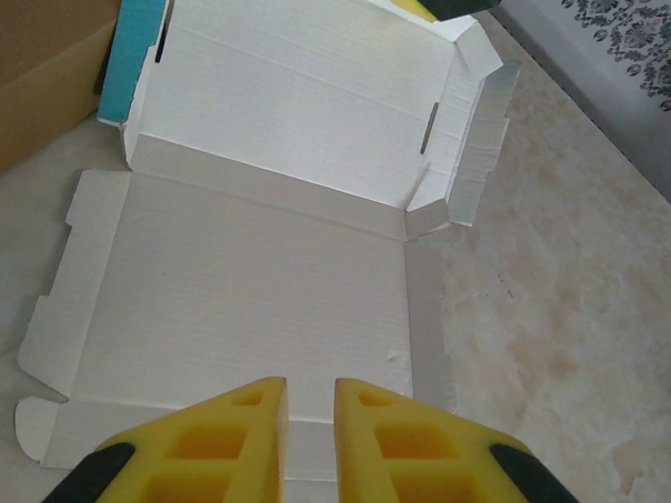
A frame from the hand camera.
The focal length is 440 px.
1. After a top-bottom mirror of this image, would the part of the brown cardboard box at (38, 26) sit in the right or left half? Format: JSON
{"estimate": "left"}
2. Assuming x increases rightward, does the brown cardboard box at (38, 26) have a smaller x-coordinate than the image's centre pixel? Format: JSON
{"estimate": "yes"}
